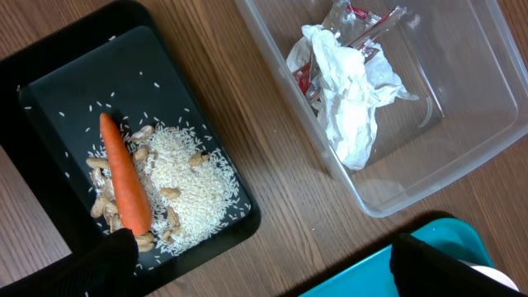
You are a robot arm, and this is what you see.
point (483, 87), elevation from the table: 0.063 metres
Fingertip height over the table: 0.221 metres
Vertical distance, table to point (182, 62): 0.000 metres
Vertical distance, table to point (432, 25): 0.032 metres
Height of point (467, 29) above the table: 0.071 metres
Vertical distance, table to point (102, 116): 0.016 metres
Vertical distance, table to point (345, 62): 0.078 metres
